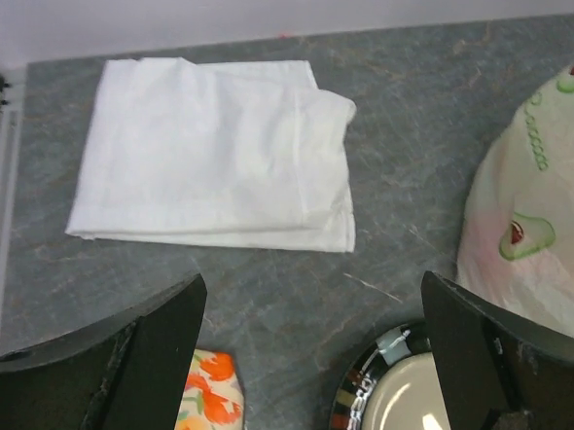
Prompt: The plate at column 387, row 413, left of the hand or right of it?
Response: For the plate at column 387, row 413, it's right.

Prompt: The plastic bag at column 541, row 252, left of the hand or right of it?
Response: For the plastic bag at column 541, row 252, it's right.

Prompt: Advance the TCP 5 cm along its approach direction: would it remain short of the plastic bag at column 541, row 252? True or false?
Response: True.

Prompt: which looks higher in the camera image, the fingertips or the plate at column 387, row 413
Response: The fingertips are higher in the camera image.

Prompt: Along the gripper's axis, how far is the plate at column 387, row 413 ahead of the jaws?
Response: 15 mm in the pointing direction.

